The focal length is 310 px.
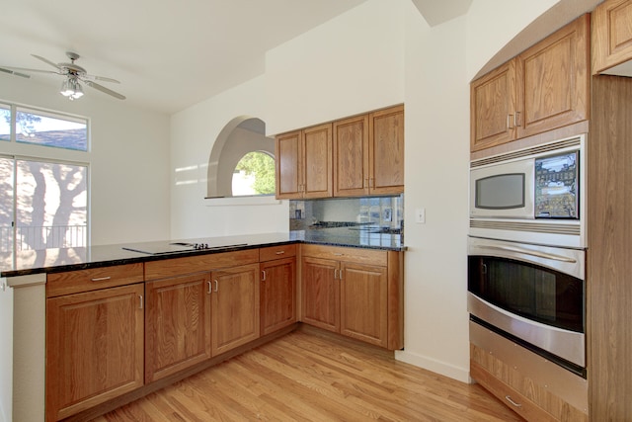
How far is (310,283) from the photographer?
9.55ft

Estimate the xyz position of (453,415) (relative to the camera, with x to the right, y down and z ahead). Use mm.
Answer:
(800, 1188, 1774)

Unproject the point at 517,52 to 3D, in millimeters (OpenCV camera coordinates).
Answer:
(1128, -883, 1706)

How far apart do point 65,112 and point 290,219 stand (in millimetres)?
3883

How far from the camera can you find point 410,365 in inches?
93.0

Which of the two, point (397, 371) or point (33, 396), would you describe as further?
point (397, 371)

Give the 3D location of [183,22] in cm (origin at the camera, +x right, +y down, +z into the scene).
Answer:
(-130, -185, 299)

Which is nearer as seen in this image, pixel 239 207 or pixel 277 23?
pixel 277 23

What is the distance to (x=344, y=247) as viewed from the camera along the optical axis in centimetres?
263

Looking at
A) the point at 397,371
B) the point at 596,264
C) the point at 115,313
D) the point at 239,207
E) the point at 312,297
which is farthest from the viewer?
the point at 239,207

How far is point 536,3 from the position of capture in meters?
1.41

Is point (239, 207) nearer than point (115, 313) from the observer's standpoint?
No

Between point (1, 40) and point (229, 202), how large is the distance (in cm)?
298

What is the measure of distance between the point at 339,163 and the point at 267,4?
1554 millimetres

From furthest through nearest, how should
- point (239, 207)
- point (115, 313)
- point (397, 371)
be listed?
1. point (239, 207)
2. point (397, 371)
3. point (115, 313)

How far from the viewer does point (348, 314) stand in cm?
261

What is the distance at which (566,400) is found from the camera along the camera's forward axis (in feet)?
4.69

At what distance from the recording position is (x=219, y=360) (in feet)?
7.91

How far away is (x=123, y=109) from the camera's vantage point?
5211mm

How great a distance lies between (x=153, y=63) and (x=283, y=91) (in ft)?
5.95

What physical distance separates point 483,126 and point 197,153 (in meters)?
4.49

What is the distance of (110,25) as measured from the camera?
9.96ft

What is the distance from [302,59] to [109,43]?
2159 mm
